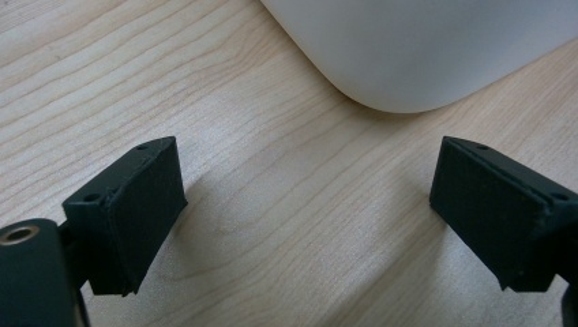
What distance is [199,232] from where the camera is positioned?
12.3cm

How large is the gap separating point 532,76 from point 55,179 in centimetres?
23.7

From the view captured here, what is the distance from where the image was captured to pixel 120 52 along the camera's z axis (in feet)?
0.47

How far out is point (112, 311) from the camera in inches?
4.10

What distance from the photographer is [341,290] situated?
120 millimetres

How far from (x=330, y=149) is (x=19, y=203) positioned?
0.432ft

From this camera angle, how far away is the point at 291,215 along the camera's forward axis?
0.13 meters

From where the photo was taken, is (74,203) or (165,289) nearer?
(74,203)

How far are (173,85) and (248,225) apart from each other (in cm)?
7.6

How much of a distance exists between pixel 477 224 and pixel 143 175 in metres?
0.09

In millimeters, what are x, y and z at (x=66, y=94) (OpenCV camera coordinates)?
(-101, -31, 134)

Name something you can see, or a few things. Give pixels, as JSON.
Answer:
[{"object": "bin", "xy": [423, 48]}]

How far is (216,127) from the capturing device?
0.14m

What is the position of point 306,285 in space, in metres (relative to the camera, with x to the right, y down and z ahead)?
(0.007, 0.050, 0.120)

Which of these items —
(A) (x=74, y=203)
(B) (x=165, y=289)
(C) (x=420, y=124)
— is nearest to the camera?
(A) (x=74, y=203)

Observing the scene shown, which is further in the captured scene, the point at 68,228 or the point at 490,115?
the point at 490,115

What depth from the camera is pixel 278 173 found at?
13.3cm

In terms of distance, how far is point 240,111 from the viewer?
0.459 ft
